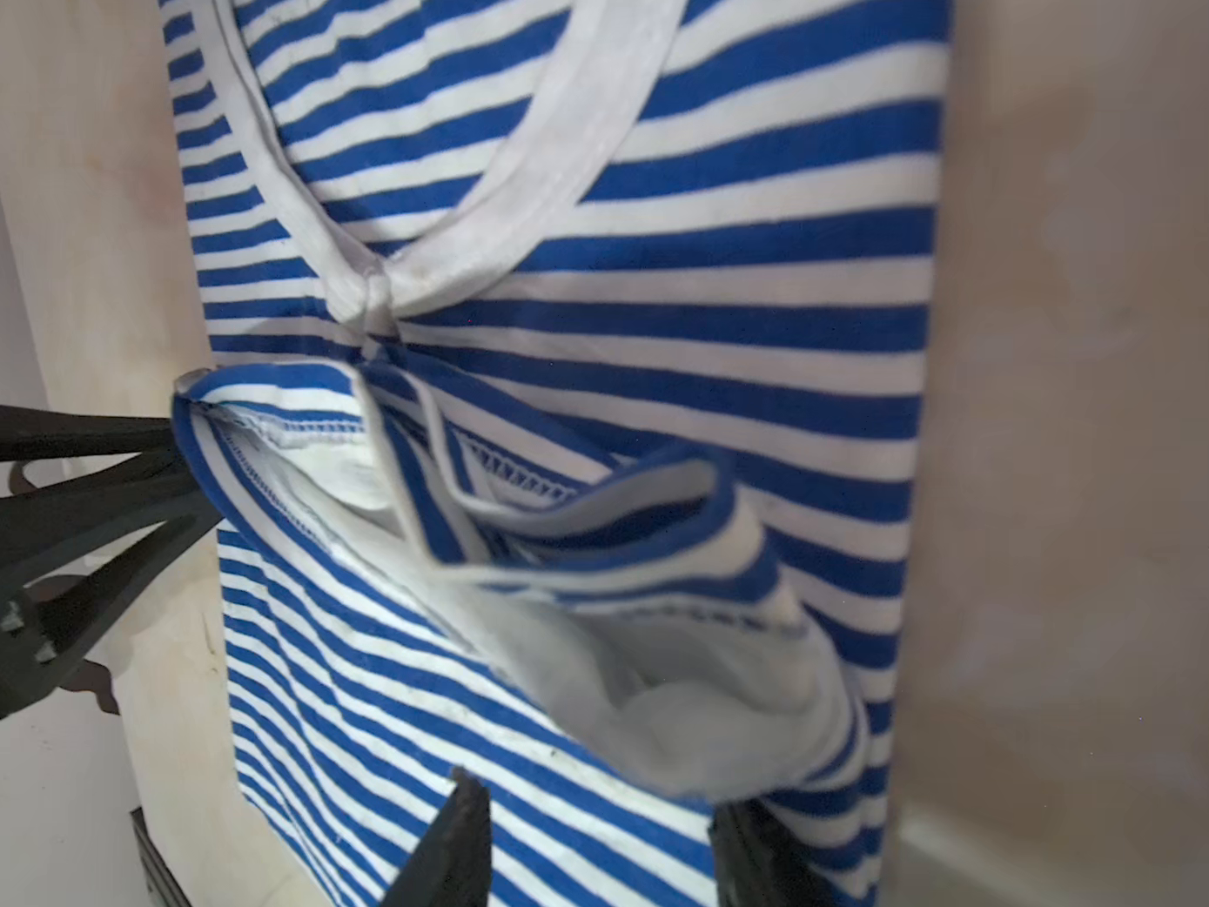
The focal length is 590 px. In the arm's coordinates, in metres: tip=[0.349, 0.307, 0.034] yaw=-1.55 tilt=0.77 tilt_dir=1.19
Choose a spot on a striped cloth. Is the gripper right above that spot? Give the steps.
Striped cloth: pixel (562, 205)
Where the gripper would land: (661, 749)
Offset right in the image ≈ -0.016 m
Offset up in the image ≈ 0.089 m
Image right, in the arm's axes = (cos(yaw), sin(yaw)) = (cos(-1.55), sin(-1.55)) = (0.021, -1.000)
Image up, in the arm's axes = (-sin(yaw), cos(yaw)) = (1.000, 0.021)
Move = offset right * image right + offset up * image up = -0.016 * (0.021, -1.000) + 0.089 * (1.000, 0.021) = (0.089, 0.018) m
Target = tip + move = (0.349, 0.307) + (0.089, 0.018) = (0.438, 0.325) m
Length of the move = sqrt(0.089^2 + 0.018^2) = 0.091 m
Lined up (within 0.02 m)? 0.091 >= 0.02, so no
